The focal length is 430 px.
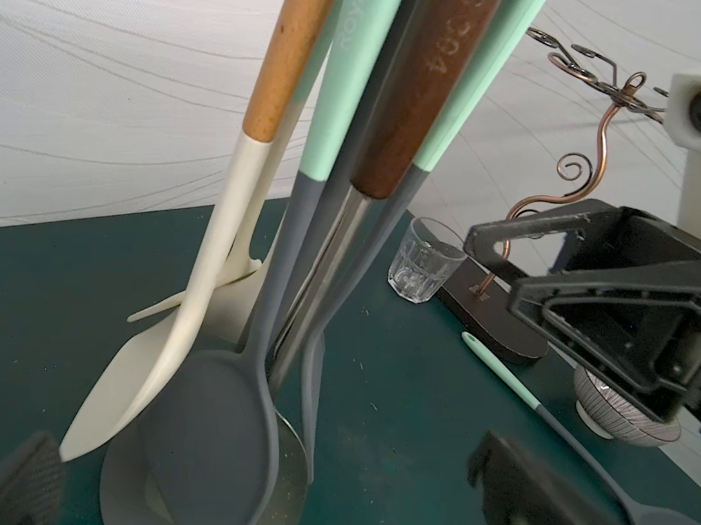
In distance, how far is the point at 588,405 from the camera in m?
0.595

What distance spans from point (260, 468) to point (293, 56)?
179mm

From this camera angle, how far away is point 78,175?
441 millimetres

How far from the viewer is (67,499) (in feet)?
0.958

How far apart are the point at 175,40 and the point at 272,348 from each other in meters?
0.367

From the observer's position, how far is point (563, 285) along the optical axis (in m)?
0.212

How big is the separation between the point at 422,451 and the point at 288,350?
0.311m

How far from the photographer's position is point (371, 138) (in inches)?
5.77

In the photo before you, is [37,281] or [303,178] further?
[37,281]

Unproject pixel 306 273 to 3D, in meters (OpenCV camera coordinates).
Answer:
(-0.020, 0.004, 0.182)

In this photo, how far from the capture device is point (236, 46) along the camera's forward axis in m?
0.473

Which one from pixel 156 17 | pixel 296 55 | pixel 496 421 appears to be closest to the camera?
pixel 296 55

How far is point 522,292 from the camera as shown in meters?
0.215

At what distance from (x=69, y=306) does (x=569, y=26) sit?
2.410 feet

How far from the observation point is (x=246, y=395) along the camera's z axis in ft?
0.731

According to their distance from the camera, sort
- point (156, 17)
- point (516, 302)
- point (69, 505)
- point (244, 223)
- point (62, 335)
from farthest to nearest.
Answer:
point (156, 17), point (62, 335), point (69, 505), point (516, 302), point (244, 223)

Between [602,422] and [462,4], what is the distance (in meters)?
0.580

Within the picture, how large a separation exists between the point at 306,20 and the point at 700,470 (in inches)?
30.55

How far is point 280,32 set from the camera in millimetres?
143

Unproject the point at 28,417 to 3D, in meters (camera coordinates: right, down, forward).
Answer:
(-0.250, 0.113, 0.309)

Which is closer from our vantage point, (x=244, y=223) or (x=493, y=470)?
(x=493, y=470)

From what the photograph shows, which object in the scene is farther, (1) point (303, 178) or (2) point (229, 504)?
(2) point (229, 504)

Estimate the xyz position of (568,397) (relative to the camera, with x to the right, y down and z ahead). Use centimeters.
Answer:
(26.8, 15.6, 63.8)
